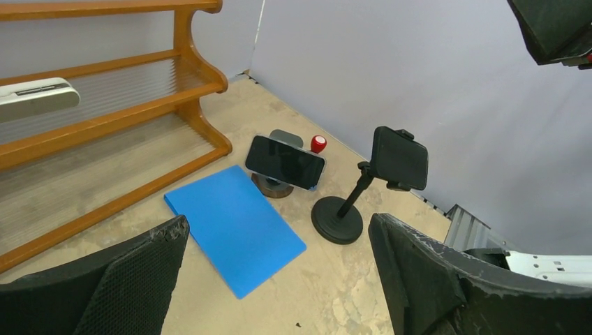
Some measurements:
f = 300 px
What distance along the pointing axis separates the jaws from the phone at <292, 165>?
~315 millimeters.
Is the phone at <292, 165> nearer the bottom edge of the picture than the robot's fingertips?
No.
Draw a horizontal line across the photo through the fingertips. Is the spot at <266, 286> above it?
No.
